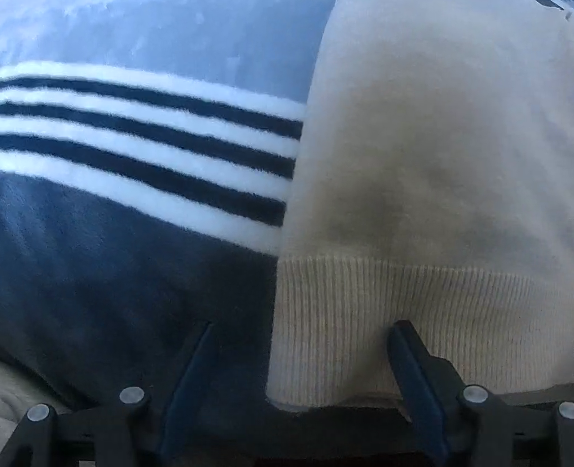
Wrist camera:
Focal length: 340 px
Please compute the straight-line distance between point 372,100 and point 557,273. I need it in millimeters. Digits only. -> 121
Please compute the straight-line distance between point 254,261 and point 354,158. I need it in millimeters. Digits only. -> 58
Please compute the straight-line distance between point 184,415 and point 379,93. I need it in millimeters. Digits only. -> 143
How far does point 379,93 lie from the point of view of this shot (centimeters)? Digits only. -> 14.0
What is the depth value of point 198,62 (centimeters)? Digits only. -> 19.3
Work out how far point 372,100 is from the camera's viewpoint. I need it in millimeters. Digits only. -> 139
